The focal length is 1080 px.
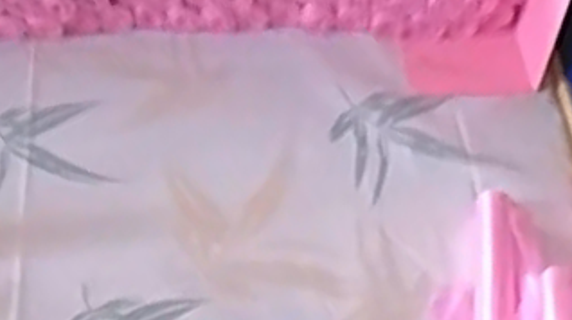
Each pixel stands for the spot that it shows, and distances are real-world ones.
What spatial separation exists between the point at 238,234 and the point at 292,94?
0.148m

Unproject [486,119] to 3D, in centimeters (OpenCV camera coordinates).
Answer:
(15.9, -3.3, 90.1)

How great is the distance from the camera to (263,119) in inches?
35.28

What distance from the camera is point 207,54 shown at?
938 mm

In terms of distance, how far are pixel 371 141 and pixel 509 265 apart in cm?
15.0

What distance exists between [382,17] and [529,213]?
0.703ft

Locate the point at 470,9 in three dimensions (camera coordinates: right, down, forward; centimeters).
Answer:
(15.4, -12.7, 93.8)

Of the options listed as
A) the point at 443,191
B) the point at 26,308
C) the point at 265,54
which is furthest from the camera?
the point at 265,54

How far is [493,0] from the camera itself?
93.7 cm

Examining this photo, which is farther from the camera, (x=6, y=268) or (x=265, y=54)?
(x=265, y=54)

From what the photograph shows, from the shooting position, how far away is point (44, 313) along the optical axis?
0.771 metres

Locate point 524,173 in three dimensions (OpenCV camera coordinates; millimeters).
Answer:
(181, 10, 869)

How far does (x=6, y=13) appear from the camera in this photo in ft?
2.952

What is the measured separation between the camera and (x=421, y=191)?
0.859 m

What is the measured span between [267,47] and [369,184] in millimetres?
169

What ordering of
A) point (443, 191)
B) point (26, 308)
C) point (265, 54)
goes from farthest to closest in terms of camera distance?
point (265, 54) → point (443, 191) → point (26, 308)

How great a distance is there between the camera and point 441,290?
0.801m

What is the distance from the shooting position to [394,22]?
946 millimetres

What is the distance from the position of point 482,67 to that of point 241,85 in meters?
0.233

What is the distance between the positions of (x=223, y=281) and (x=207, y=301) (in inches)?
0.86

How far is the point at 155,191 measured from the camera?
33.14 inches

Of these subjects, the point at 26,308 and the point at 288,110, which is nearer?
the point at 26,308

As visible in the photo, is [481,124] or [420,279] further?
[481,124]
